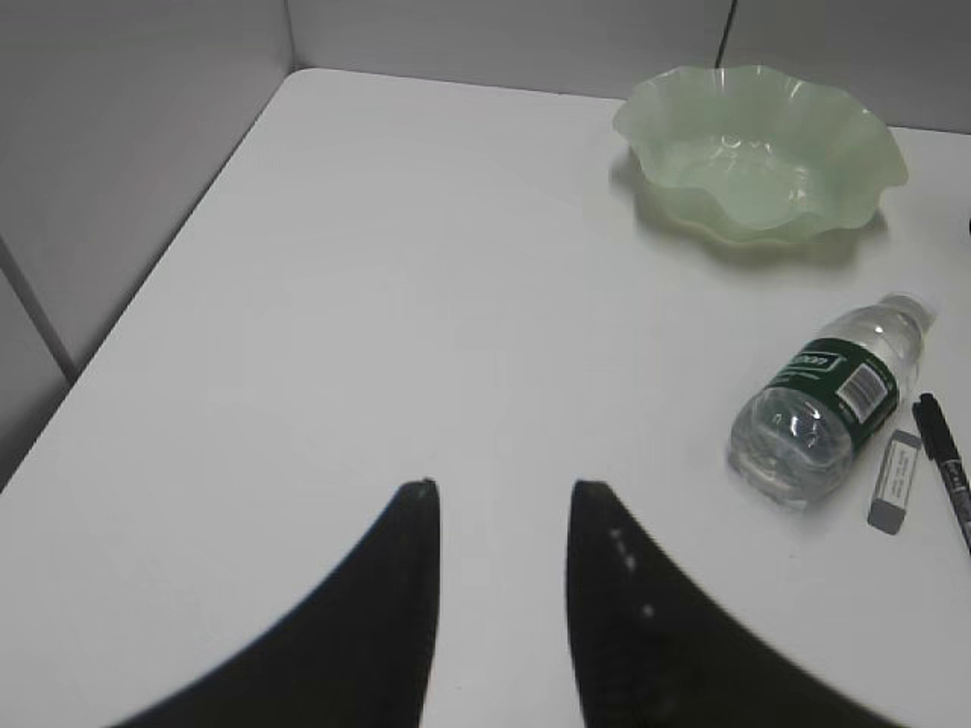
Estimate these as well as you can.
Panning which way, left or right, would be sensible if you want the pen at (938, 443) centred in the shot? right
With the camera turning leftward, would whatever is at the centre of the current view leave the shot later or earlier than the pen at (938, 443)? later
